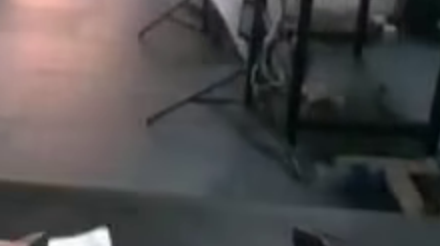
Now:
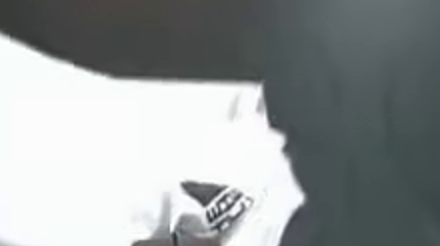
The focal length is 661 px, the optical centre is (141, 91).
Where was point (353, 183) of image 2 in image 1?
out of view
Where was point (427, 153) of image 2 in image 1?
out of view
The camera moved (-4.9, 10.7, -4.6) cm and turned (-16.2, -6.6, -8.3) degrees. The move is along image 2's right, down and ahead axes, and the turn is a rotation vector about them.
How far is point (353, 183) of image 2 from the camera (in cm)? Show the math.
In image 1: out of view, so can't triangulate
Depth by eye ≈ 30.4 cm
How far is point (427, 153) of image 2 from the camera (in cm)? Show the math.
In image 1: out of view, so can't triangulate
Depth by eye ≈ 32.4 cm
